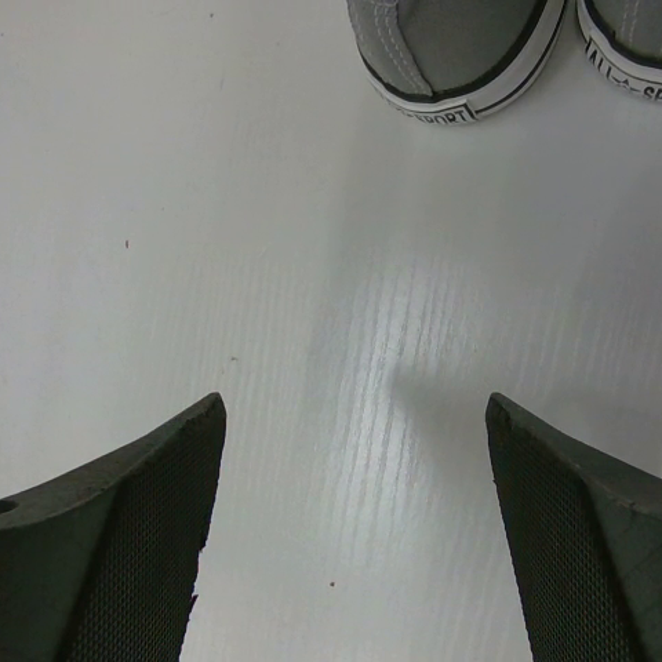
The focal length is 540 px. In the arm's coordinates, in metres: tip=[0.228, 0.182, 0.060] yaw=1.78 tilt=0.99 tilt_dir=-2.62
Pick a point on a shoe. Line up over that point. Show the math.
Shoe: at (447, 61)
Spot straight below the gripper: (412, 396)
Gap right in the image ~ 0.027 m
Gap up in the image ~ 0.094 m
Image right, in the arm's axes = (cos(yaw), sin(yaw)) = (cos(1.78), sin(1.78)) = (-0.208, 0.978)
Image up, in the arm's axes = (-sin(yaw), cos(yaw)) = (-0.978, -0.208)
Move = gap right * image right + gap up * image up = 0.027 * (-0.208, 0.978) + 0.094 * (-0.978, -0.208) = (-0.098, 0.007) m
New position = tip + move = (0.228, 0.182) + (-0.098, 0.007) = (0.130, 0.189) m
Distance to move = sqrt((-0.098)**2 + 0.007**2) = 0.098 m
Lined up before moving (within 0.02 m)? 0.098 >= 0.02, so no
